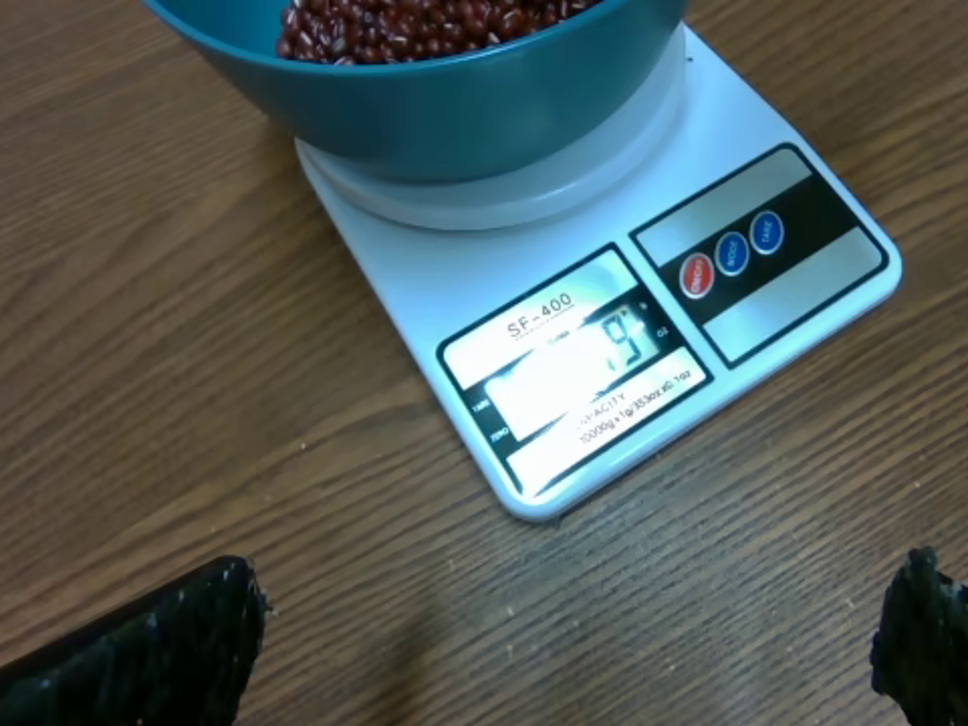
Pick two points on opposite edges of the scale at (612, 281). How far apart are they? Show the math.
Physical size ≈ 15.1 cm
Edges: (406, 342), (780, 115)
Size in pixels = √((780 − 406)² + (342 − 115)²) = 437 px
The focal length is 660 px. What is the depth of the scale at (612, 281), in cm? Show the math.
Depth = focal length × physical size ÷ size in pixels = 660 × 15.1 ÷ 437 = 22.8 cm
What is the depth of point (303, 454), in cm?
21.5
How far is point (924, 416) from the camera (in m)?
0.209
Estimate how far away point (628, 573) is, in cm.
19.5
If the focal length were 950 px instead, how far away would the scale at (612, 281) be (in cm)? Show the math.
Depth = focal length × physical size ÷ size in pixels = 950 × 15.1 ÷ 437 = 32.8 cm
